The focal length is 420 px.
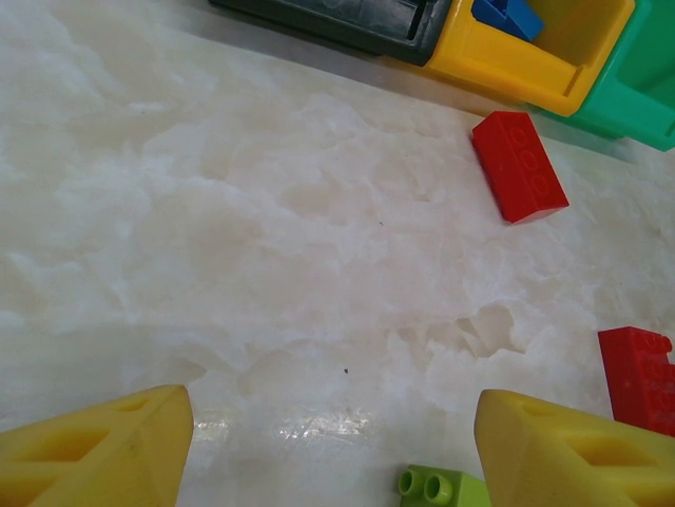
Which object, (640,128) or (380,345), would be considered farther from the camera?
(640,128)

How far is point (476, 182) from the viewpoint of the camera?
248mm

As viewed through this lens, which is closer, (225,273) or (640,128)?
(225,273)

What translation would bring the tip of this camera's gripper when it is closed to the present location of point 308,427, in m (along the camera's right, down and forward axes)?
(-0.009, 0.030, 0.062)

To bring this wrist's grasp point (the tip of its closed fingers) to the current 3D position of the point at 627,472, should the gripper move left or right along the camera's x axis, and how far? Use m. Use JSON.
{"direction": "right", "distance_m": 0.042}

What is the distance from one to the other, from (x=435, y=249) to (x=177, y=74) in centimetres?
14.8

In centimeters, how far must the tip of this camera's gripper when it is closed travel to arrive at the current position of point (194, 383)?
7.0

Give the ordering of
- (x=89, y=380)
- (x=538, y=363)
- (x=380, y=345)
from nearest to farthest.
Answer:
(x=89, y=380)
(x=380, y=345)
(x=538, y=363)

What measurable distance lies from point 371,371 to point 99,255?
0.114 meters

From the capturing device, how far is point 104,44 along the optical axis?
0.172 m

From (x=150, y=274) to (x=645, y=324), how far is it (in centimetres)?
30.8

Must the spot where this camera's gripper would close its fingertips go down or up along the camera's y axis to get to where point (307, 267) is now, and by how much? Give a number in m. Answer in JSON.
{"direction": "up", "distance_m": 0.030}

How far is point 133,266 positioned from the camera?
0.485ft

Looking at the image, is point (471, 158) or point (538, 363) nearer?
point (538, 363)

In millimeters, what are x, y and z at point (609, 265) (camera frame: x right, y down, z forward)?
(191, 6, 282)

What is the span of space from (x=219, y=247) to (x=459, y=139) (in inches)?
6.57

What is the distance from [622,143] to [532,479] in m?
0.382

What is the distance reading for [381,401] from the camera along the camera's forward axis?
0.565 ft

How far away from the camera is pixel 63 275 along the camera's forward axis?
0.137 metres

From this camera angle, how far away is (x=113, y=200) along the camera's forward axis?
0.153 metres

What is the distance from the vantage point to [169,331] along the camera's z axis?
146 millimetres

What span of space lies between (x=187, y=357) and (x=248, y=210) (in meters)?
0.064

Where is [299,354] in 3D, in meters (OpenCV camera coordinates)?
(-0.012, 0.038, 0.164)

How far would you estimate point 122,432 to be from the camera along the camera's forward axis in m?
0.069

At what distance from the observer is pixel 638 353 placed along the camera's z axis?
0.232m

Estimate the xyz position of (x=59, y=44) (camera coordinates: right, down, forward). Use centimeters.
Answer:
(-10.8, -8.4, 16.3)

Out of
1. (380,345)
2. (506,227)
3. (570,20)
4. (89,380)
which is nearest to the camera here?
(89,380)
